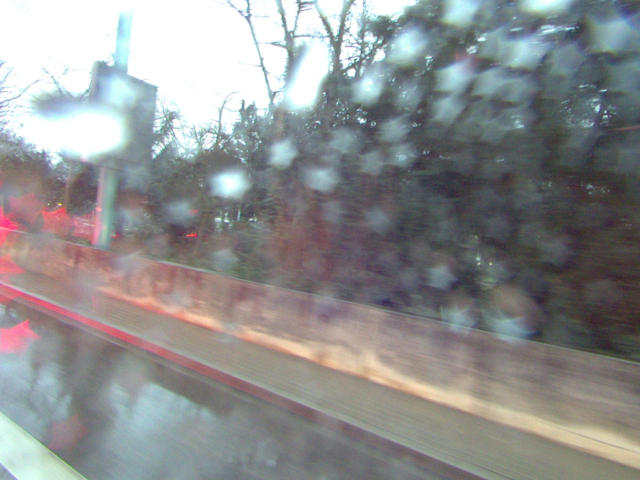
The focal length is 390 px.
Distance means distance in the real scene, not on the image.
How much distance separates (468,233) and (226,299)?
12.2 feet

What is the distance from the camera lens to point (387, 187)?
22.4 feet

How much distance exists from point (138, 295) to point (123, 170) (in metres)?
2.99

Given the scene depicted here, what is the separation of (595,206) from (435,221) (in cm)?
204

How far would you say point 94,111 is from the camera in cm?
769

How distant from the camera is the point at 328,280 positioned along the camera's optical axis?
6.60 m

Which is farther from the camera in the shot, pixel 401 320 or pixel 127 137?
pixel 127 137

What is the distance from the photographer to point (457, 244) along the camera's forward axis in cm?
657

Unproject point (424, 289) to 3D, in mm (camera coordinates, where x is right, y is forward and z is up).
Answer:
(1666, 6222, -758)

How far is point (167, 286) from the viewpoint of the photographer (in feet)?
20.7

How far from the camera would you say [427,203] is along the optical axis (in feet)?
21.7

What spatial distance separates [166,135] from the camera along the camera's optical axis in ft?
54.4

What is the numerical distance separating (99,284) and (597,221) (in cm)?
800

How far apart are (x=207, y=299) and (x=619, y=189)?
18.3ft

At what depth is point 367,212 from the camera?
21.0 ft

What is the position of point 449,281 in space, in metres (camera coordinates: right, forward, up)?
(2.06, 6.21, -0.64)

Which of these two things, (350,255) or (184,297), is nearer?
(184,297)

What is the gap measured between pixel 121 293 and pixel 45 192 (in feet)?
32.1

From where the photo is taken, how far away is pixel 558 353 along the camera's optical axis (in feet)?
15.9

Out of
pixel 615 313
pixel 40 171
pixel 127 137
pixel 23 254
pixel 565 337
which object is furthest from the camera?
pixel 40 171

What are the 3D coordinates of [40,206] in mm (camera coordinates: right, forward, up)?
(-11000, 15835, 1266)

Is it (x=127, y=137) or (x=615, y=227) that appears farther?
(x=127, y=137)

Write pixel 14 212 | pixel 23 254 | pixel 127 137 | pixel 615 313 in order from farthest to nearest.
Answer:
1. pixel 14 212
2. pixel 23 254
3. pixel 127 137
4. pixel 615 313
